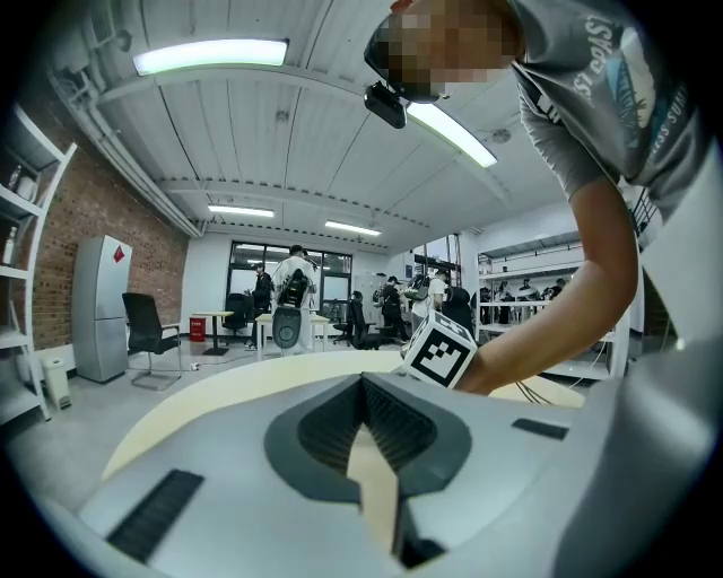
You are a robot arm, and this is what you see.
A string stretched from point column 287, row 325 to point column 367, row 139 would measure 244.0 cm.
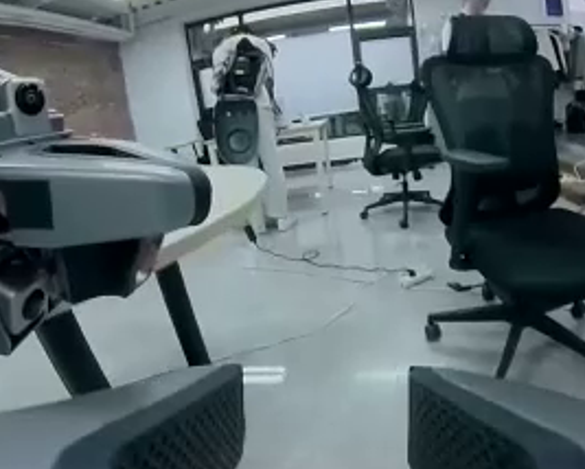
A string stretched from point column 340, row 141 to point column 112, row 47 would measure 409.3 cm.
